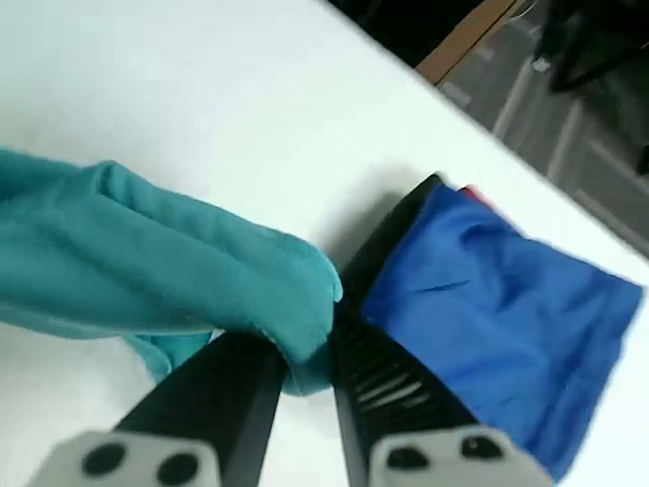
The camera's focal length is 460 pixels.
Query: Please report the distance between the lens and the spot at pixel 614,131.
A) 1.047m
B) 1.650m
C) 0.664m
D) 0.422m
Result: B
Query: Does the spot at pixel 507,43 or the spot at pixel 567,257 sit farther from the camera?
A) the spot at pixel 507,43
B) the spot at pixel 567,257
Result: A
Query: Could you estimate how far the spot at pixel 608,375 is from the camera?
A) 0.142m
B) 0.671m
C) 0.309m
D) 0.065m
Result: C
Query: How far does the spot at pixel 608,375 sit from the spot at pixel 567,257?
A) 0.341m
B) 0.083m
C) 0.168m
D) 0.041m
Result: B
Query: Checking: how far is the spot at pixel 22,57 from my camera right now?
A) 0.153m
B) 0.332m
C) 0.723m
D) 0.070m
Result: B
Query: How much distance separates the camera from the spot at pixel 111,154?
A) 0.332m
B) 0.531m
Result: A
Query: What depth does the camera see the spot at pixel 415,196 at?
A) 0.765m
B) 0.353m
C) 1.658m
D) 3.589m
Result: B
